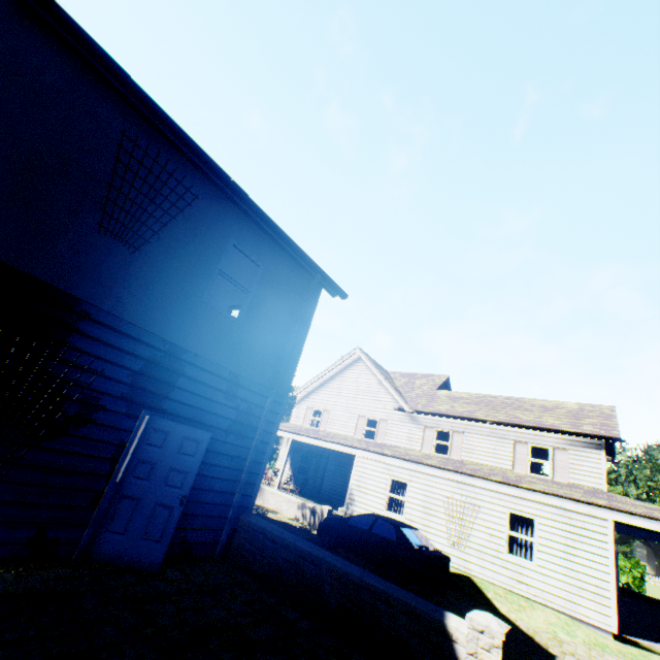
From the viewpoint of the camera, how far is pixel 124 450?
5398 mm

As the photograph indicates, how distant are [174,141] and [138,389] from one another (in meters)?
4.46

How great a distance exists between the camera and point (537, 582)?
11.4m

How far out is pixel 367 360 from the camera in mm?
25266

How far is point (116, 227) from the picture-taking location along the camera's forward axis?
5.34 metres

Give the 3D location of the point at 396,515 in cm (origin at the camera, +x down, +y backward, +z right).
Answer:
(834, -1486, 300)

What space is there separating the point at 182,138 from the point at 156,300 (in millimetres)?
2925

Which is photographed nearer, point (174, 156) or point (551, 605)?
point (174, 156)

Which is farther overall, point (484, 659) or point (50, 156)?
point (50, 156)

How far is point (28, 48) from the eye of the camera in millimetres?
4559

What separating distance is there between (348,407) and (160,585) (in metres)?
20.5

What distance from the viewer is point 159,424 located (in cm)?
575

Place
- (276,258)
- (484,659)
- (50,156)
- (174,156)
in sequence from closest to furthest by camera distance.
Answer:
(484,659), (50,156), (174,156), (276,258)

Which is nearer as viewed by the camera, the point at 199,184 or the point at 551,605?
the point at 199,184

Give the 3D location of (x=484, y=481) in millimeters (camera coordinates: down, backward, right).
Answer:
(6195, -13531, 6322)

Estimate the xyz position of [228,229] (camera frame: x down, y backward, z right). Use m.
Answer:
(-2.15, -7.06, -2.17)

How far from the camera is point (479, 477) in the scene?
1366 cm

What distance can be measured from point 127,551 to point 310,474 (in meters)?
20.3

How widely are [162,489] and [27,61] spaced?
21.6ft

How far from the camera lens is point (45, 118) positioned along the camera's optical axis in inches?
185

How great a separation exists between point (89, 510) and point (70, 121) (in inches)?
231

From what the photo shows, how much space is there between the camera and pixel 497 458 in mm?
18000

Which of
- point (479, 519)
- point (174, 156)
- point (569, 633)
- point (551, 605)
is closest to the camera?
point (174, 156)
